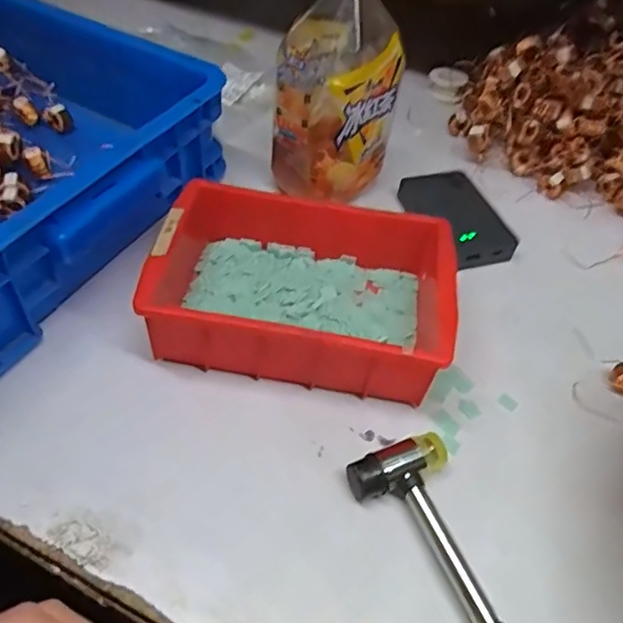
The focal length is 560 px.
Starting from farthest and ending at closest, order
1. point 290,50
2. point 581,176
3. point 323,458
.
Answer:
point 581,176, point 290,50, point 323,458

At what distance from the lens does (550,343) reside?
0.43m

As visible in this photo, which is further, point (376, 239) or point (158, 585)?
point (376, 239)

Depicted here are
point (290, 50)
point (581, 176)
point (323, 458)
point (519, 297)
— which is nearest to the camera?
point (323, 458)

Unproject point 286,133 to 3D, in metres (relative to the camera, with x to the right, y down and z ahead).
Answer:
(-0.020, -0.146, 0.457)

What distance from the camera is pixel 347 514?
0.34m

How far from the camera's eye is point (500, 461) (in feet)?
1.21

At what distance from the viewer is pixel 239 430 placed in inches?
14.71

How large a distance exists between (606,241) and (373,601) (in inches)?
14.86

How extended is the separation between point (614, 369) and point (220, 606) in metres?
0.30

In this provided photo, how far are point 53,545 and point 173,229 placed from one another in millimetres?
207

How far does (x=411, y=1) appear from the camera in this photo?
31.63 inches

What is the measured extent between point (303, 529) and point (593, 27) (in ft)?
1.80

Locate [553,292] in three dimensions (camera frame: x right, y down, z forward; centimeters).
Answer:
(20.0, -1.6, 46.8)

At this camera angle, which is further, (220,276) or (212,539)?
(220,276)

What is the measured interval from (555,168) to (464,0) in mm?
394

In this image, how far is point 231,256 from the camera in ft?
1.45

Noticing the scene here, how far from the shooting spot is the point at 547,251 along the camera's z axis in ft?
1.63

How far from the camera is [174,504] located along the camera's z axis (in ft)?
1.14

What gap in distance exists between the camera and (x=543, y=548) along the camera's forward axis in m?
0.35

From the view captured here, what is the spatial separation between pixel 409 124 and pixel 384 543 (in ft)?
1.45

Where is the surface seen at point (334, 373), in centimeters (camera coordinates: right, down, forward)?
(1.5, 4.1, 37.5)

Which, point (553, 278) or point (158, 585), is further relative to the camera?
point (553, 278)
